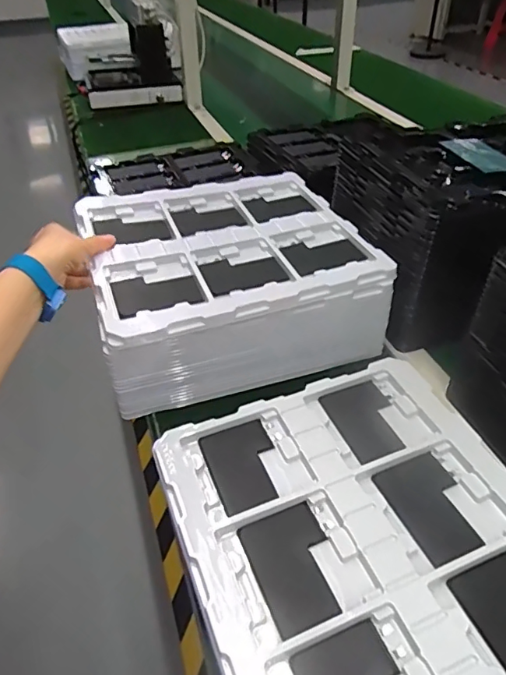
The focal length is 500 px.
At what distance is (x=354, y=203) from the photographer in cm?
64.4

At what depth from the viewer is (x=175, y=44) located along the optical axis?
4.338 ft

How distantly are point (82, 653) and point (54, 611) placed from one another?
0.113m

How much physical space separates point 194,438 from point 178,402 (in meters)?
0.090

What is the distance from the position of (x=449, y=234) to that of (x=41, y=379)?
107.3cm

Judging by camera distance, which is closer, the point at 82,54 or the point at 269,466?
the point at 269,466

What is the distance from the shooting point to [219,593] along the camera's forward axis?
36.9cm

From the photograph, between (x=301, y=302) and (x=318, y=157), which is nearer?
(x=301, y=302)

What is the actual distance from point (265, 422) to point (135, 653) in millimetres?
892

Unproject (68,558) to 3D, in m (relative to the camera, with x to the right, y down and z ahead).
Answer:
(-0.439, 0.524, 1.195)

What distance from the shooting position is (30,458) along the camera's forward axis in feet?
4.134

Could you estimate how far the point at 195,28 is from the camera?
4.234 feet

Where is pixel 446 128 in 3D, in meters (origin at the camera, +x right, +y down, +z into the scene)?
(0.261, -0.281, 0.678)

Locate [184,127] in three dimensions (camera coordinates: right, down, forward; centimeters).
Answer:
(-19.5, -60.2, 143.3)

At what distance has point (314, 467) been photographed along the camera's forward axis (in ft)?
1.478

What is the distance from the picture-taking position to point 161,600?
114.8cm

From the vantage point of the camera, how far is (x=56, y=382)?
1.293 meters

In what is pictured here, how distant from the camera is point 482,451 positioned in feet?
1.481

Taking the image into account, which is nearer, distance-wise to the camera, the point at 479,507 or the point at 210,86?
the point at 479,507

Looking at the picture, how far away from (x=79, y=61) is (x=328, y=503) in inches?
63.28

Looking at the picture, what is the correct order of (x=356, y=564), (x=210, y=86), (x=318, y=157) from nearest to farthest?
(x=356, y=564), (x=318, y=157), (x=210, y=86)

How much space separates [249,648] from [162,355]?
270mm

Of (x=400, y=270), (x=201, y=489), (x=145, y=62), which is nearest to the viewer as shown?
(x=201, y=489)
